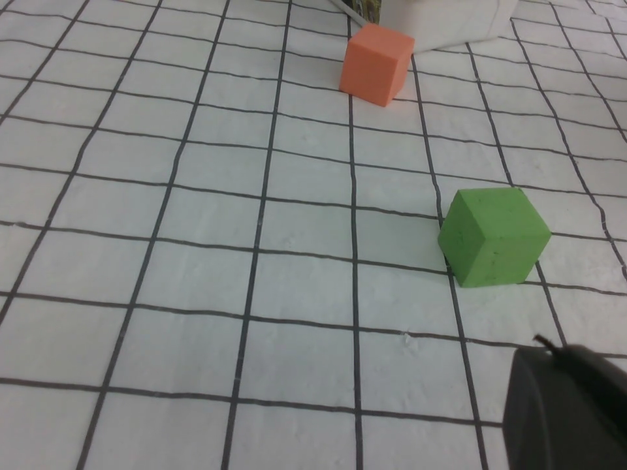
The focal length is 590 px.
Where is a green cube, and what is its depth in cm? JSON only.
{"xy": [496, 232], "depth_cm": 27.1}
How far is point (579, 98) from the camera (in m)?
0.468
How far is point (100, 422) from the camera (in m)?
0.217
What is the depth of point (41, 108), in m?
0.349
